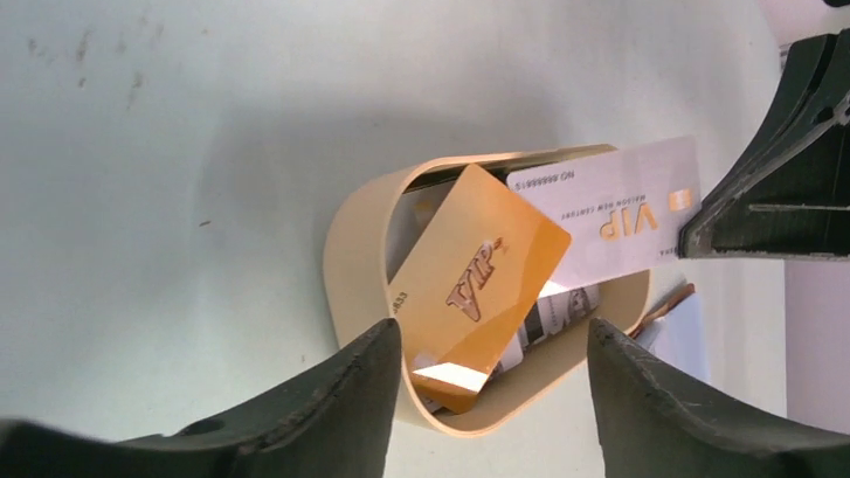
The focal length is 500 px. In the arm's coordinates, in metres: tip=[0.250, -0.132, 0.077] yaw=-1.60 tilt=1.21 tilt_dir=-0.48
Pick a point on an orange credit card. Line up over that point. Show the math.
Orange credit card: pixel (490, 249)
Going straight down, the gripper lands at: (356, 329)
Gap right in the image ≈ 0.033 m
Gap up in the image ≈ 0.032 m
Image right, in the arm's axes = (cos(yaw), sin(yaw)) = (cos(-1.60), sin(-1.60)) = (-0.029, -1.000)
Image up, in the arm's axes = (-sin(yaw), cos(yaw)) = (1.000, -0.029)
Move = gap right × image right + gap up × image up = 0.033 × (-0.029, -1.000) + 0.032 × (1.000, -0.029) = (0.031, -0.034) m
Goal = tip + move = (0.250, -0.132) + (0.031, -0.034) = (0.281, -0.166) m
Distance to move = √(0.031² + (-0.034)²) = 0.046 m
Lined up before the move (within 0.02 m)? 0.046 ≥ 0.02, so no
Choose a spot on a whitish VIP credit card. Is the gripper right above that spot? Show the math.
Whitish VIP credit card: pixel (617, 196)
Going straight down, the gripper lands at: (356, 329)
Gap right in the image ≈ 0.080 m
Gap up in the image ≈ 0.056 m
Image right, in the arm's axes = (cos(yaw), sin(yaw)) = (cos(-1.60), sin(-1.60)) = (-0.029, -1.000)
Image up, in the arm's axes = (-sin(yaw), cos(yaw)) = (1.000, -0.029)
Move = gap right × image right + gap up × image up = 0.080 × (-0.029, -1.000) + 0.056 × (1.000, -0.029) = (0.054, -0.082) m
Goal = tip + move = (0.250, -0.132) + (0.054, -0.082) = (0.304, -0.214) m
Distance to move = √(0.054² + (-0.082)²) = 0.098 m
Lined up (within 0.02 m)? 0.098 ≥ 0.02, so no
